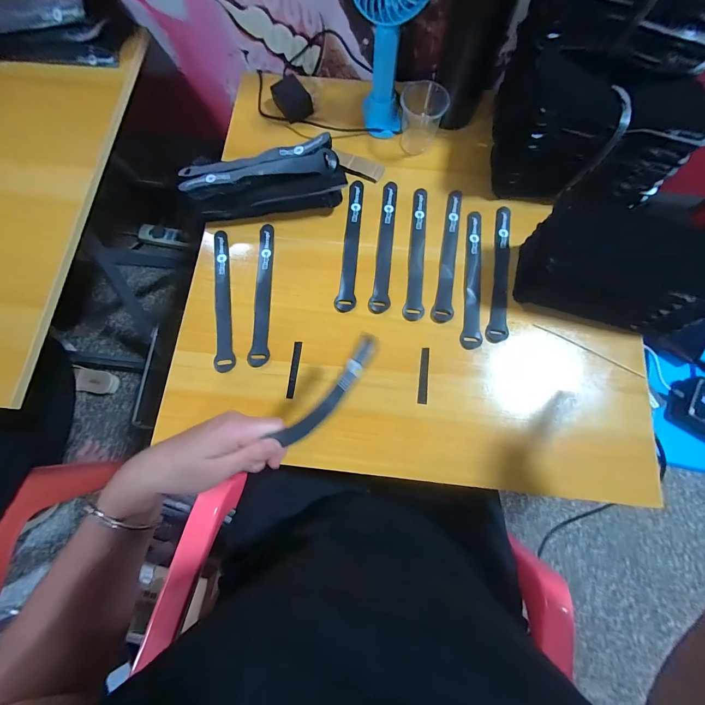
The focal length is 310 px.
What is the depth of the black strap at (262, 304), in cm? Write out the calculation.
Endpoints: (271, 225), (257, 367)
Physical size ~ 19.0 cm
Size in pixels = sqrt((271 - 257)**2 + (367 - 225)**2) = 143 px
Distance from the camera = focal length * physical size / size in pixels = 310 * 19.0 / 143 = 41.2 cm
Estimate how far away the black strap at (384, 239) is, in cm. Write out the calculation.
Endpoints: (386, 183), (378, 314)
Physical size ~ 18.2 cm
Size in pixels = sqrt((386 - 378)**2 + (314 - 183)**2) = 131 px
Distance from the camera = focal length * physical size / size in pixels = 310 * 18.2 / 131 = 43.1 cm
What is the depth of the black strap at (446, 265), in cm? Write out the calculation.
Endpoints: (451, 192), (442, 323)
Physical size ~ 18.0 cm
Size in pixels = sqrt((451 - 442)**2 + (323 - 192)**2) = 131 px
Distance from the camera = focal length * physical size / size in pixels = 310 * 18.0 / 131 = 42.6 cm
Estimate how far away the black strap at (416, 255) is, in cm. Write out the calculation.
Endpoints: (417, 190), (413, 321)
Physical size ~ 18.0 cm
Size in pixels = sqrt((417 - 413)**2 + (321 - 190)**2) = 131 px
Distance from the camera = focal length * physical size / size in pixels = 310 * 18.0 / 131 = 42.6 cm
